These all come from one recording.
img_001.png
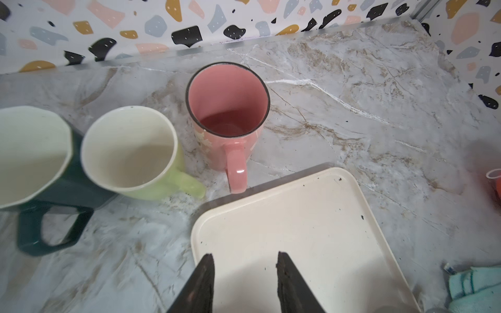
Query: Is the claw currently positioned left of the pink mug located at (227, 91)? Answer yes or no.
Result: No
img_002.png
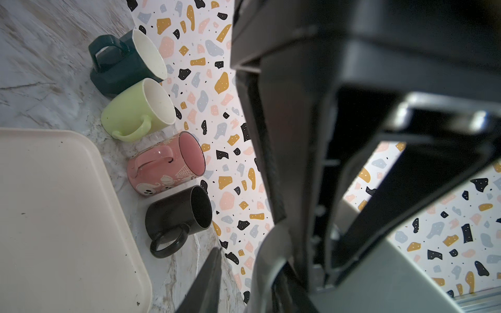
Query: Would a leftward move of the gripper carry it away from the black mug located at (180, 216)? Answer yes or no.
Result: No
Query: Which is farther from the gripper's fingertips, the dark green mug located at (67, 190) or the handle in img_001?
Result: The dark green mug
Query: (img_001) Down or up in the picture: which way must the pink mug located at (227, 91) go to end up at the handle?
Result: Down
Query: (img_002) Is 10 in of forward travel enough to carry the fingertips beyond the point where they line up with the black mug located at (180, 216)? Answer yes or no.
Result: Yes
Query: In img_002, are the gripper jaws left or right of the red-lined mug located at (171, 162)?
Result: Right
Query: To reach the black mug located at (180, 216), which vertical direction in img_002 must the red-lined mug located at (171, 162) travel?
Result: Down
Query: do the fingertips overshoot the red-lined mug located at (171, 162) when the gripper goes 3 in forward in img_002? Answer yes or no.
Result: No
